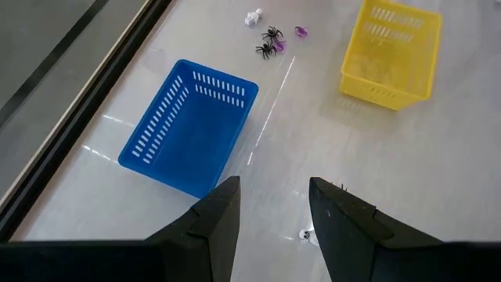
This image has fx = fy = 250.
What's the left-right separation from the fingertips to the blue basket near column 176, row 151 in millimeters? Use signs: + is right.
-114

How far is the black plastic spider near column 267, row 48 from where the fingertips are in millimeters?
340

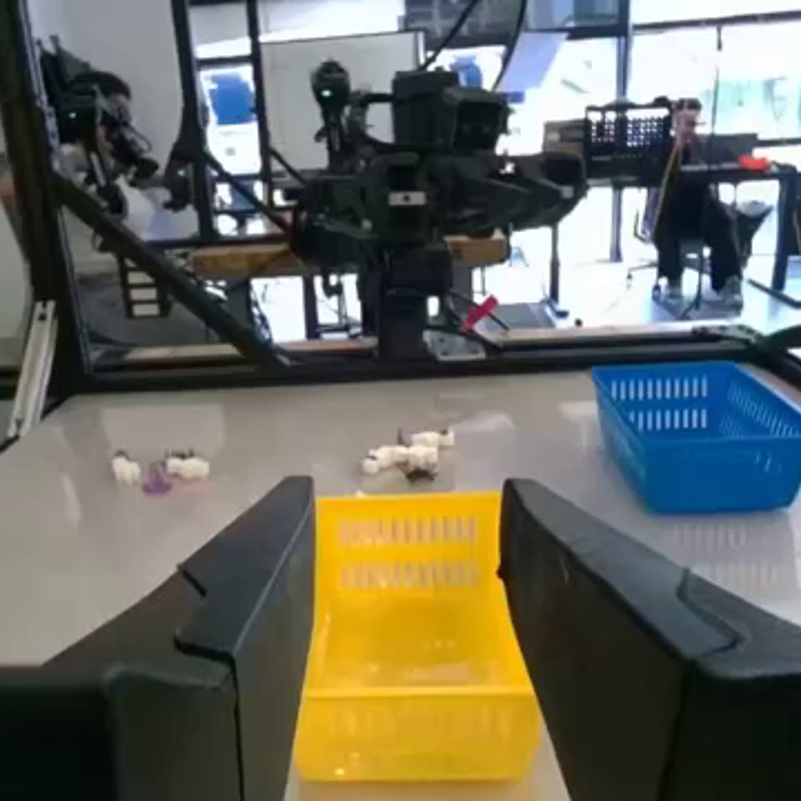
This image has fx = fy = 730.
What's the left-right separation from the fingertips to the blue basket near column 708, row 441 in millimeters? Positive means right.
+201

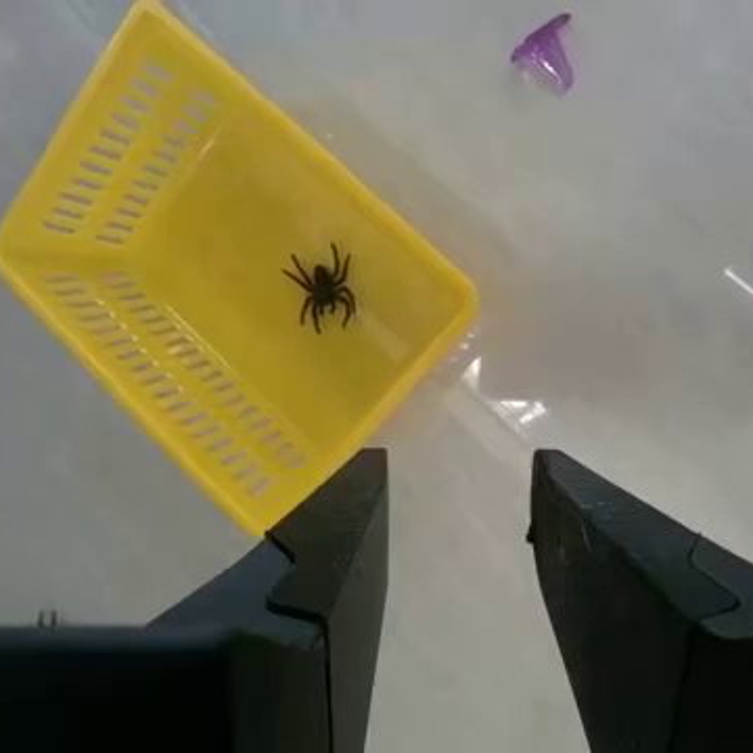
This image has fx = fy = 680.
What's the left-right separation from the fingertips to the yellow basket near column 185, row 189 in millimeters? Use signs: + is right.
-105

